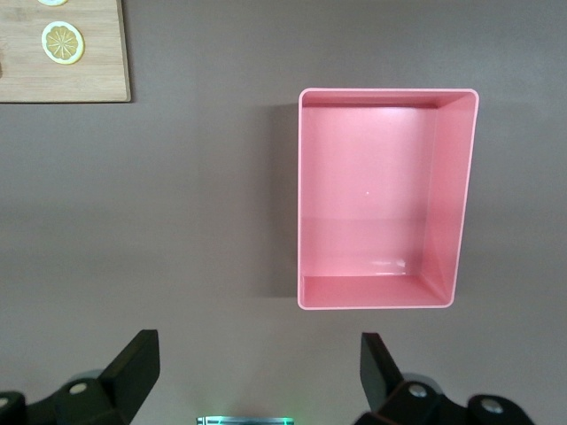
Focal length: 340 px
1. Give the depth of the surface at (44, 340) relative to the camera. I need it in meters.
0.64 m
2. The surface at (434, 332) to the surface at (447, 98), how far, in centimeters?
42 cm
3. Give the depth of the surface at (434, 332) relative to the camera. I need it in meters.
0.64 m
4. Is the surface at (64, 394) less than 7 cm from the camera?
No
